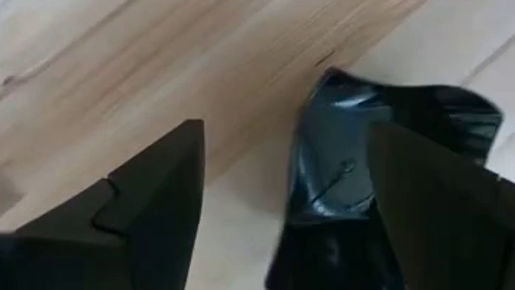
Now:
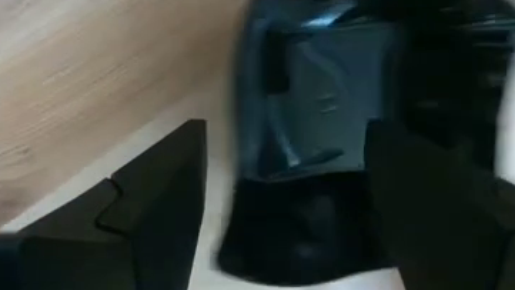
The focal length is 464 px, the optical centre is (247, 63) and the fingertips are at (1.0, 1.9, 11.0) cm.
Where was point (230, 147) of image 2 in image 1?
[282, 204]
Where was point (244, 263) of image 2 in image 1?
[284, 287]
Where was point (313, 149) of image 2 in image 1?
[335, 201]
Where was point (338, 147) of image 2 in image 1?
[354, 201]
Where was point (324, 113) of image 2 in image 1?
[345, 173]
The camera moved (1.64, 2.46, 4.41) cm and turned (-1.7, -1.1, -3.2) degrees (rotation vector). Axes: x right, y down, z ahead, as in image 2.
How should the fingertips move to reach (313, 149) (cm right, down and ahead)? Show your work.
In image 1: (335, 201)
Lens distortion: small
With the camera's turn undone = (335, 201) rotated by (1.7, 1.1, 3.2) degrees = (336, 192)
Parallax in y = 192 − 149 = 43 px
Pixels from centre = 192 − 63 = 129 px
Depth = (focal length × move down − pixels from centre × move ahead) / parallax = (464 × 2.46 − 129 × 4.41) / 43 = (1141.44 − 568.89) / 43 = 572.55 / 43 = 13.3 cm
Right of the camera = (x − centre x) × depth / focal length = (313 − 247) × 13.3 / 464 = 1.9 cm
Down from the camera = (y − centre y) × depth / focal length = (149 − 63) × 13.3 / 464 = 2.5 cm
From the fingertips = (right, down, depth) − fingertips = (1.9, 2.5, 13.3) − (1.0, 1.9, 11.0) = (0.9, 0.6, 2.3) cm
Is that point where the fingertips would close? no
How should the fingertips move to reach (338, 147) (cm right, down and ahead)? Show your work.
In image 1: (354, 201)
Lens distortion: small
With the camera's turn undone = (354, 201) rotated by (1.7, 1.1, 3.2) degrees = (355, 193)
Parallax in y = 193 − 147 = 46 px
Pixels from centre = 193 − 63 = 130 px
Depth = (focal length × move down − pixels from centre × move ahead) / parallax = (464 × 2.46 − 130 × 4.41) / 46 = (1141.44 − 573.3) / 46 = 568.14 / 46 = 12.4 cm
Right of the camera = (x − centre x) × depth / focal length = (338 − 247) × 12.4 / 464 = 2.4 cm
Down from the camera = (y − centre y) × depth / focal length = (147 − 63) × 12.4 / 464 = 2.2 cm
From the fingertips = (right, down, depth) − fingertips = (2.4, 2.2, 12.4) − (1.0, 1.9, 11.0) = (1.4, 0.3, 1.4) cm
Is that point where the fingertips would close? maybe
